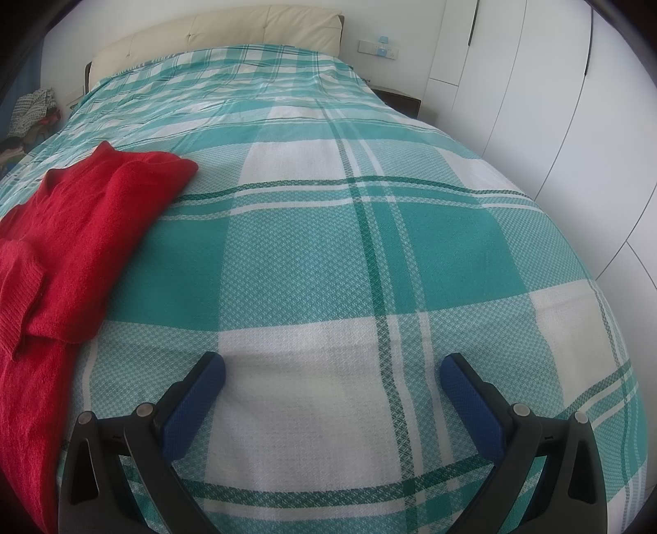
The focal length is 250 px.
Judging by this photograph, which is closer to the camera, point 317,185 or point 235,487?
point 235,487

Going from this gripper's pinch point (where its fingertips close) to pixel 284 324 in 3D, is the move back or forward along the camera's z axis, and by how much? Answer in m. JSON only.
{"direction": "back", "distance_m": 0.025}

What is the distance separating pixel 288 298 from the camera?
0.112m

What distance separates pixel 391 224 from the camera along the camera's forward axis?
5.45 inches

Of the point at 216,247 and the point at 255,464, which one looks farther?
the point at 216,247

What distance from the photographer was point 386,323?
4.16 inches

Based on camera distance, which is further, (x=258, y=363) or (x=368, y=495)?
(x=258, y=363)

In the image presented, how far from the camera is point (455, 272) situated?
0.121 metres

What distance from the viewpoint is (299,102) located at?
36.0 cm

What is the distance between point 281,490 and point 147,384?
68 millimetres

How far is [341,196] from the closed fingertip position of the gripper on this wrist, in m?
0.092

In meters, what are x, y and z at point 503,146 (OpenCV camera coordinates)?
(0.766, -0.603, 0.806)

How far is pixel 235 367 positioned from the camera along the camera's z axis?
9.2 cm

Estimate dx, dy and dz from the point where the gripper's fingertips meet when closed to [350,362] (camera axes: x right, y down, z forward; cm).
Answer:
(0.7, -0.5, -3.3)

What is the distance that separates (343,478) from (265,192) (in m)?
0.159

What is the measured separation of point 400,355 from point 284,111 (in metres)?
0.343

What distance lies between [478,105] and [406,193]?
1296 millimetres

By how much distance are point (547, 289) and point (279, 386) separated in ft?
0.529

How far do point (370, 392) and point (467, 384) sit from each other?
37 mm

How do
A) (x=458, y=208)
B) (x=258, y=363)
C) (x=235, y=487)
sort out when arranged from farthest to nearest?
1. (x=458, y=208)
2. (x=258, y=363)
3. (x=235, y=487)

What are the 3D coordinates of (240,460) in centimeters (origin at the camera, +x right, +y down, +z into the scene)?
(-3.2, 6.3, 6.9)

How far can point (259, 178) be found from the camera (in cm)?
16.4

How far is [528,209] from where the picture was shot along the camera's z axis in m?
0.156

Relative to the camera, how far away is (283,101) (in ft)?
1.155

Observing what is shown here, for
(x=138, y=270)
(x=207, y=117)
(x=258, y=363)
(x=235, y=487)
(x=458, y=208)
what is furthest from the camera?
(x=207, y=117)

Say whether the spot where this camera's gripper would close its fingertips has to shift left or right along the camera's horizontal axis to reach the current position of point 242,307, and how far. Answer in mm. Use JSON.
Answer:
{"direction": "left", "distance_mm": 41}

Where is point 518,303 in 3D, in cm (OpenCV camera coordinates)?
(10.4, 1.2, 11.1)
